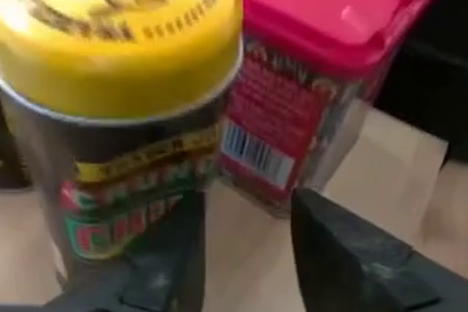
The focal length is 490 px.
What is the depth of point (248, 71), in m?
0.154
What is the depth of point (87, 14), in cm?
8.4
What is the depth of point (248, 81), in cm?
15.6
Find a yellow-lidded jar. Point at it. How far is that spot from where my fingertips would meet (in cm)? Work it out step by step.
Where the fingertips would meet: at (243, 210), depth ≈ 11.0 cm
Yellow-lidded jar: at (113, 8), depth ≈ 8.6 cm
Forward = object depth − fingertip depth = 8.6 − 11.0 = -2.4 cm
Right of the fingertips ≈ -2.5 cm
Down from the fingertips ≈ -4.0 cm
Distance = √(forward² + right² + down²) = √((-2.4)² + (-2.5)² + (-4.0)²) = 5.3 cm
